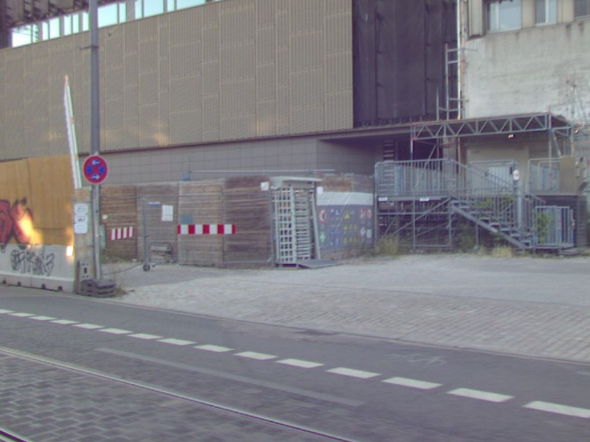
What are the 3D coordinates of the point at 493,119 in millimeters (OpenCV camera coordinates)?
(7079, -3519, 24358)

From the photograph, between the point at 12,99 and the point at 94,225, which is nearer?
the point at 94,225

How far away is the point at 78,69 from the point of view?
43.1 metres

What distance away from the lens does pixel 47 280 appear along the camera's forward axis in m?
16.1

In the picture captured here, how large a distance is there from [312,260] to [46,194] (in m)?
7.75

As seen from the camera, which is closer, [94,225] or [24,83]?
[94,225]

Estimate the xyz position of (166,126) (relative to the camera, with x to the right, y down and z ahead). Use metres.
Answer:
(-7.12, -5.10, 38.81)

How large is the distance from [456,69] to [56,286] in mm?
20125

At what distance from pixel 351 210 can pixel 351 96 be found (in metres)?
12.0

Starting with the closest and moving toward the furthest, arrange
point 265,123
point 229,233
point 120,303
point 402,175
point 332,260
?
1. point 120,303
2. point 229,233
3. point 332,260
4. point 402,175
5. point 265,123

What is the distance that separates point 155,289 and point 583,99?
1920 centimetres

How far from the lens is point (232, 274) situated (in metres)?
18.4

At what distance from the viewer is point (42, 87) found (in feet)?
148

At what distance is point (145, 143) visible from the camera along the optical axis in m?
39.9

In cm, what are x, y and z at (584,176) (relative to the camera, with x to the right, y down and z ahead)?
(933, -139, 2199)

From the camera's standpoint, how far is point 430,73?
1197 inches

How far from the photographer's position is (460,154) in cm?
2967

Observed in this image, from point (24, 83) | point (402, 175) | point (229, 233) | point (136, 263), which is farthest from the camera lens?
point (24, 83)

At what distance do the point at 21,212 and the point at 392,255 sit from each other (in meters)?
10.8

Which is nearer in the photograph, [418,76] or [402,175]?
[402,175]

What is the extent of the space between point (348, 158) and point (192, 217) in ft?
48.0

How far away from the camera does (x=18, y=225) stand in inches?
676

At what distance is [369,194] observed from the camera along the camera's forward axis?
73.7 feet
